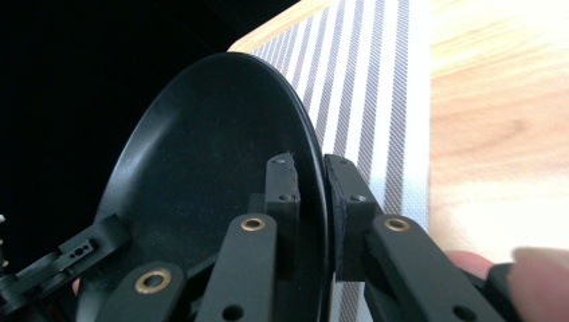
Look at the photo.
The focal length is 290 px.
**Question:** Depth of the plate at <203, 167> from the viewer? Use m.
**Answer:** Around 0.176 m.

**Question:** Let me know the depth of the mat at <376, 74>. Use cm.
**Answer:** Estimated at 23.3 cm.

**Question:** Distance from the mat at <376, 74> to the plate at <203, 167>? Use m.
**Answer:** The distance is about 0.154 m.

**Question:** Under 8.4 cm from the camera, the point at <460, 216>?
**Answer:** Nope

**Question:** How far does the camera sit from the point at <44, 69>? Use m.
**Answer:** The camera is 0.833 m from the point at <44, 69>.

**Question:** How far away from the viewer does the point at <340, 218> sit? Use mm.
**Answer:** About 73 mm from the camera.

